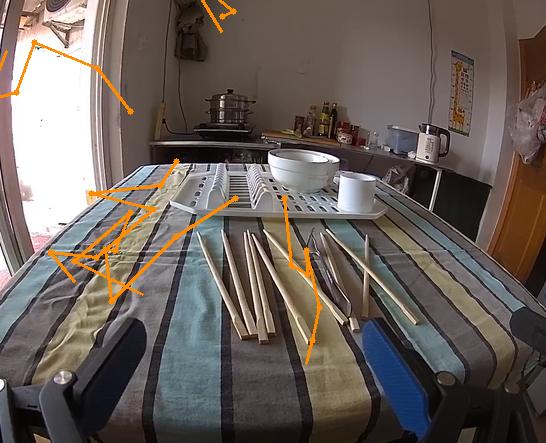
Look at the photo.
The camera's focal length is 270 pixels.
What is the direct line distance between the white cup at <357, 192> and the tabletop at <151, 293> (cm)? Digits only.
36.2
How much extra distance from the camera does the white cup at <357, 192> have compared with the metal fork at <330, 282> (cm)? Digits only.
17.6
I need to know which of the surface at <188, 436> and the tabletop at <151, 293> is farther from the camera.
tabletop at <151, 293>
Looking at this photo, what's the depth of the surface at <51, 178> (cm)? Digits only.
193.7
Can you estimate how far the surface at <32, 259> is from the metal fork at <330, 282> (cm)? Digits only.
37.7
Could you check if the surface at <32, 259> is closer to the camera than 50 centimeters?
Yes.
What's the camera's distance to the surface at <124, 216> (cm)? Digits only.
40.3
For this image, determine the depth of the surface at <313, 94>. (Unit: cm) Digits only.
172.8
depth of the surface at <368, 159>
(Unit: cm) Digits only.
185.9
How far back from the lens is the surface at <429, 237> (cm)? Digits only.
43.7
